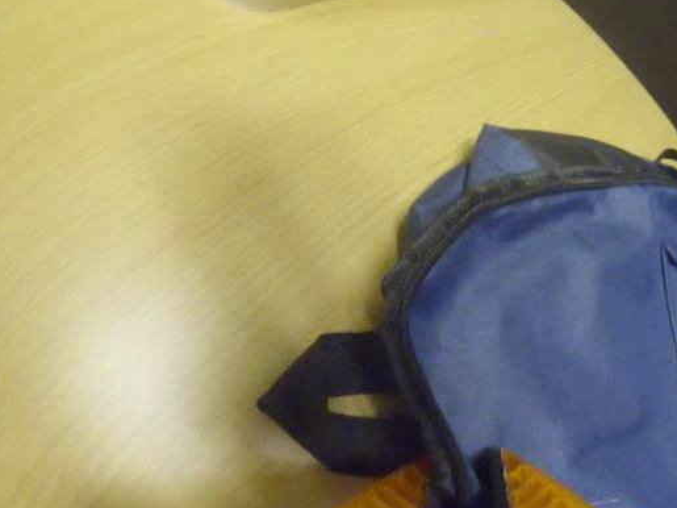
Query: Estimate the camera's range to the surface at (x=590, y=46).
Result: I'd estimate 32.2 centimeters.
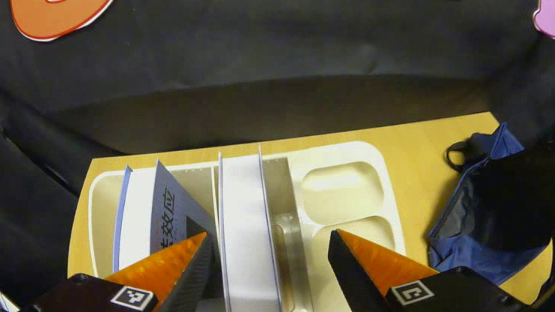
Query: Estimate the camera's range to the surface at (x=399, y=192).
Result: I'd estimate 38.5 centimeters.
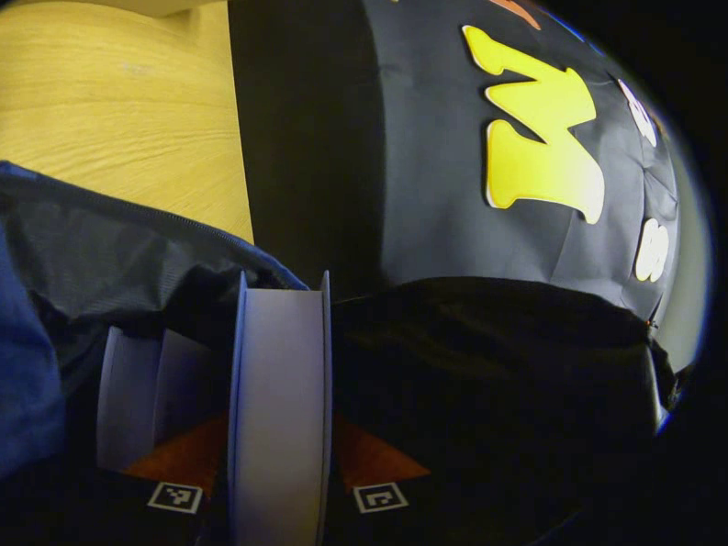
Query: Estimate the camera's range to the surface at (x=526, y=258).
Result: I'd estimate 44.3 centimeters.
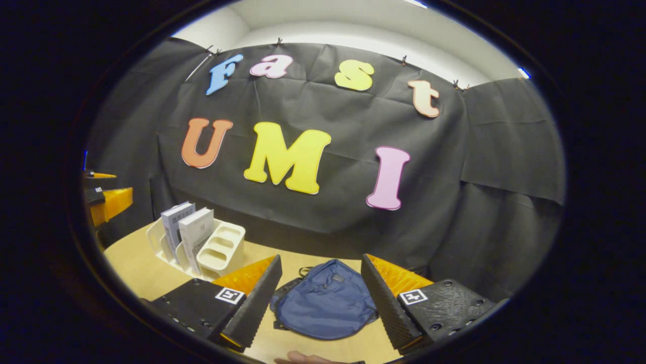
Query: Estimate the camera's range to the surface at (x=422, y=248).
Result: I'd estimate 70.2 centimeters.
